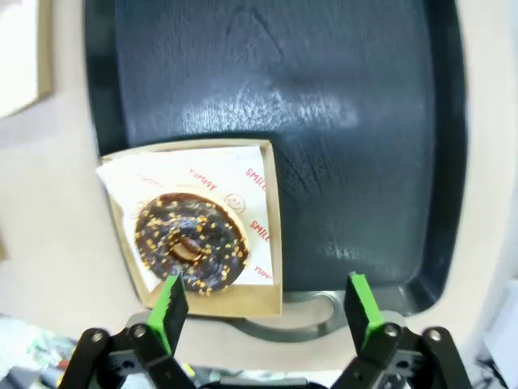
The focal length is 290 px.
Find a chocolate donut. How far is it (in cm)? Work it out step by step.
Position in the image: (189, 234)
Edges: (137, 219), (246, 264)
Apparent span = √((246 - 137)² + (264 - 219)²) = 118 px
Real span ≈ 9.2 cm
Depth = focal length · real span / apparent span = 290 · 9.2 / 118 = 22.6 cm
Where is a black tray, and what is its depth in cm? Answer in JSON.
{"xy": [351, 84], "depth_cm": 19.6}
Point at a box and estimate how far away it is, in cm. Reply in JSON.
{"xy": [241, 300], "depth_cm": 23.7}
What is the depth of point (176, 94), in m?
0.21
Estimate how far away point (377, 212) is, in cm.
22.7
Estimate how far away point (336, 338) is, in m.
0.28
